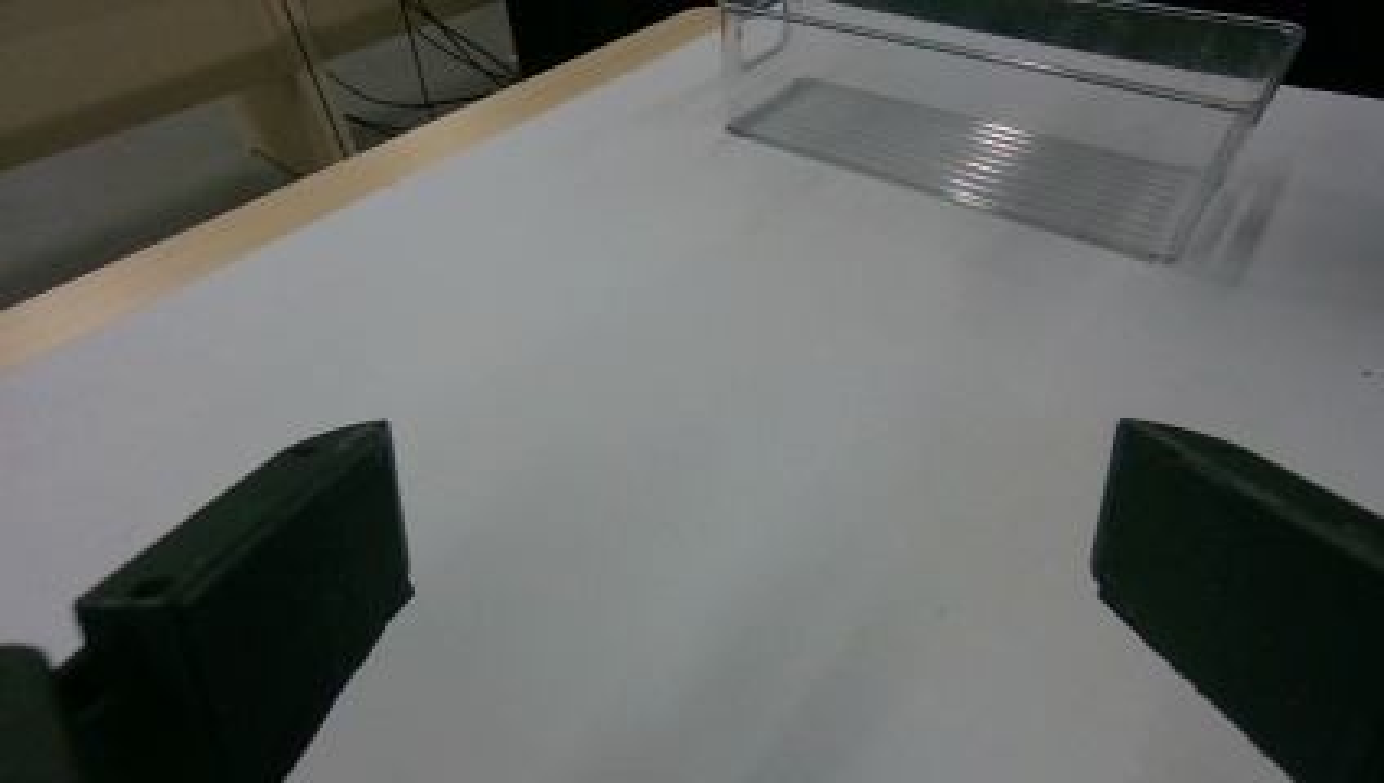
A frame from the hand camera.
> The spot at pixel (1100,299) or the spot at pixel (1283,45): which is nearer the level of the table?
the spot at pixel (1100,299)
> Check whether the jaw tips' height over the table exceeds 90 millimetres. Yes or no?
yes
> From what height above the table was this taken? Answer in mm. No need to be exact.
roughly 196 millimetres
